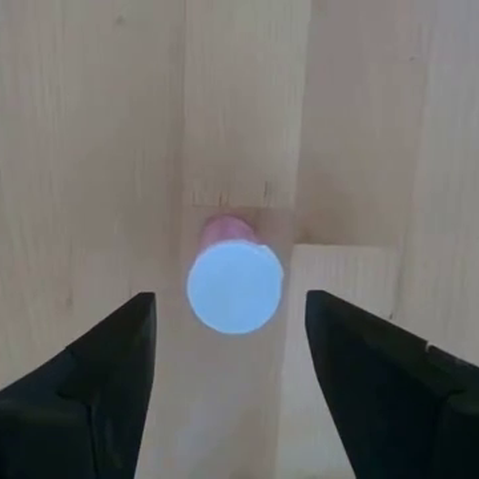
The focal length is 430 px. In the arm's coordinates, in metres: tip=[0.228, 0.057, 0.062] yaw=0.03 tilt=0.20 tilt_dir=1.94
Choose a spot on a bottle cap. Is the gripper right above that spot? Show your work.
Bottle cap: pixel (234, 288)
Spot straight below the gripper: (234, 295)
Gap right in the picture ≈ 0.000 m
Gap up in the picture ≈ 0.002 m
Picture right, in the arm's axes = (cos(yaw), sin(yaw)) = (cos(0.03), sin(0.03)) = (1.000, 0.030)
Picture up, in the arm's axes = (-sin(yaw), cos(yaw)) = (-0.030, 1.000)
Move = gap right × picture right + gap up × picture up = 0.000 × (1.000, 0.030) + 0.002 × (-0.030, 1.000) = (0.000, 0.002) m
Target = tip + move = (0.228, 0.057) + (0.000, 0.002) = (0.228, 0.059) m
Distance to move = √(0.000² + 0.002²) = 0.002 m
Lined up (within 0.02 m)? 0.002 < 0.02, so yes
